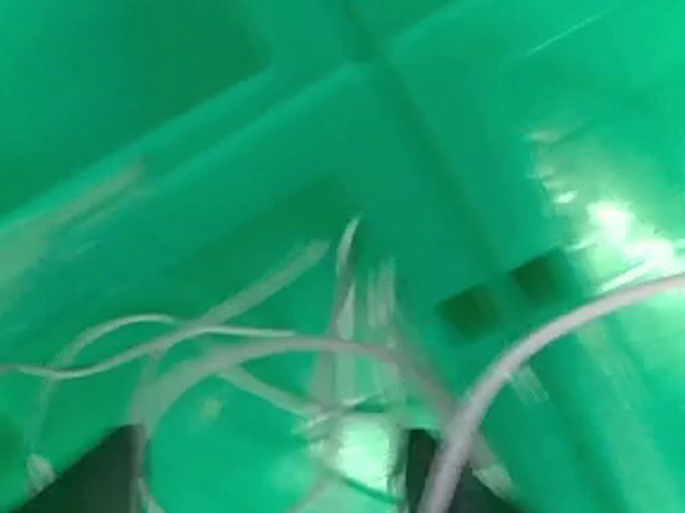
1. What's the depth of the point at (1, 232) in this frame, in inches?
Approx. 4.8 inches.
2. Tell me how far into the scene the point at (593, 490) sits, measured from the camera. Use inches.
Approx. 4.9 inches.
3. State how much farther from the camera the point at (75, 156) is than the point at (497, 94). Use inches.
Approx. 3.3 inches.
4. What distance separates the point at (223, 385) from the camera, in inches?
Approx. 7.9 inches.
5. The point at (103, 46): less than 15 inches from camera? Yes or no?
Yes.
6. Please tell me the depth of the point at (476, 165) as seen from the camera. Use inches.
Approx. 4.6 inches.
7. Judging from the image, how far is the point at (223, 385) from the point at (593, 490), in inches?
Approx. 3.8 inches.
